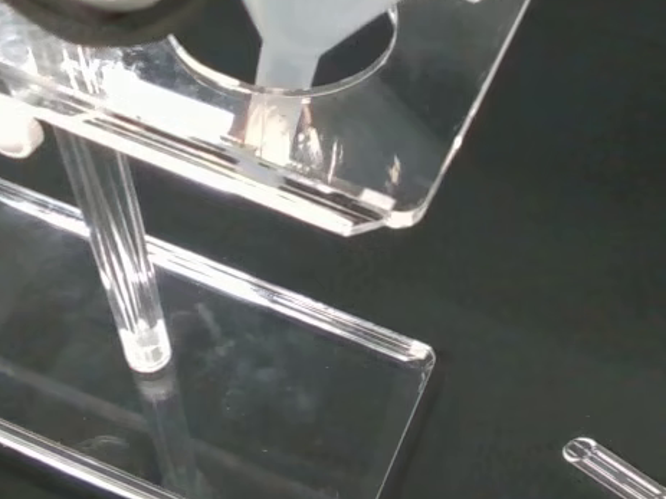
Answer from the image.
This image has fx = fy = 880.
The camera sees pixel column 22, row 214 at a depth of 38 centimetres.
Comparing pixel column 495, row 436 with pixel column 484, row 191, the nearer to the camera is pixel column 495, row 436.
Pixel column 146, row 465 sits 32 centimetres from the camera.
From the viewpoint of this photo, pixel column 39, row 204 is 38 centimetres away.
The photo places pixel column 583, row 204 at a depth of 40 centimetres.
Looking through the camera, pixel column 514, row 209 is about 39 centimetres away.
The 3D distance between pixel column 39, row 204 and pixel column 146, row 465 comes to 13 centimetres.
